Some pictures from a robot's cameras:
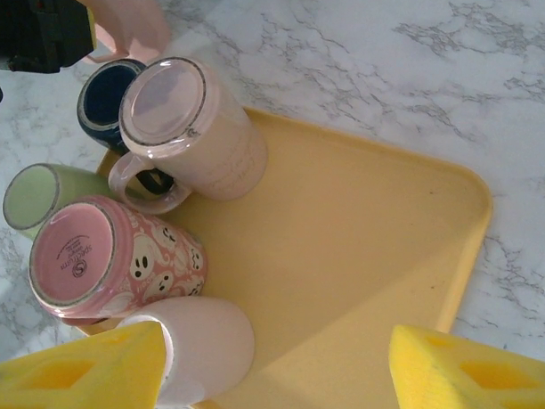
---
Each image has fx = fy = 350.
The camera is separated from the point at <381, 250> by 29.1 cm.
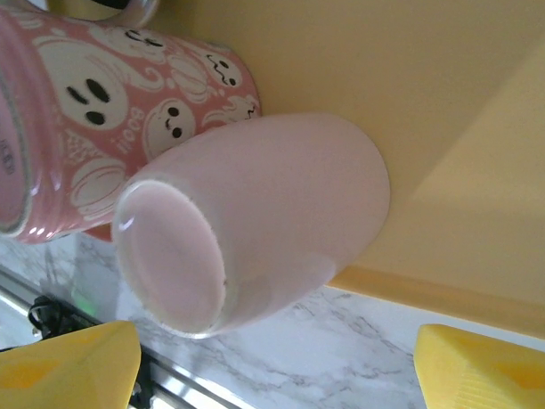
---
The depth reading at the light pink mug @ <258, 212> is 10.0 cm.
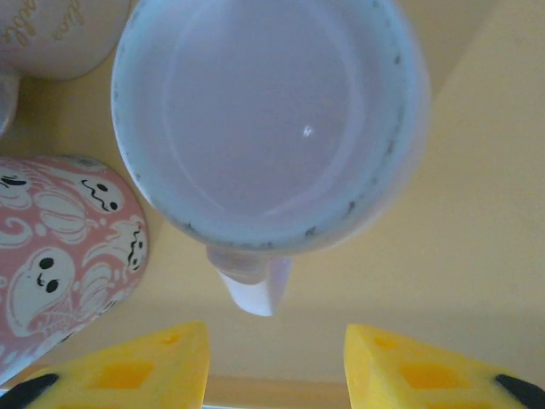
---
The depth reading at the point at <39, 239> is 11.9 cm.
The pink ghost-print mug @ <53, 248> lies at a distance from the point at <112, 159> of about 6.8 cm.
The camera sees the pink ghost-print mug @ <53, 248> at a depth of 12.3 cm.
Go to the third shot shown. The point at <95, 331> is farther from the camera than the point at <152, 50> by 13.0 cm.
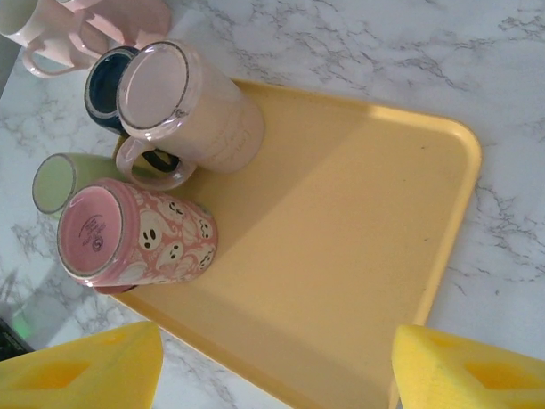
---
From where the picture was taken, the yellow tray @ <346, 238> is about 30.7 cm away.
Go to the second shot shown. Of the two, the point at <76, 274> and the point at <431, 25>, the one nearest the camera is the point at <431, 25>.
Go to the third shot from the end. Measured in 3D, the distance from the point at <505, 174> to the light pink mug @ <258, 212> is 10.6 cm.
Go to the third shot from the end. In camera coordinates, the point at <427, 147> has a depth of 15.3 cm.
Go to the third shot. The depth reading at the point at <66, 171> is 15.3 cm.
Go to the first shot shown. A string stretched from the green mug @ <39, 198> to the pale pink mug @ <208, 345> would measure 18.0 cm.
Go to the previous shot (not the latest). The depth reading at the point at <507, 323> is 15.2 cm.
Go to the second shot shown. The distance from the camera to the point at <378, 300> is 18.8 cm.
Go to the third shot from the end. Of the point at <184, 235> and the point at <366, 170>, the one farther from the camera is the point at <366, 170>.
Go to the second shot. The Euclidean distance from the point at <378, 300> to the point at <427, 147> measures 8.5 cm.
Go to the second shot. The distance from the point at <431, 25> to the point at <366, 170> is 6.3 cm.
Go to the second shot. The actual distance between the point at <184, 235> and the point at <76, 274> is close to 33.3 cm.
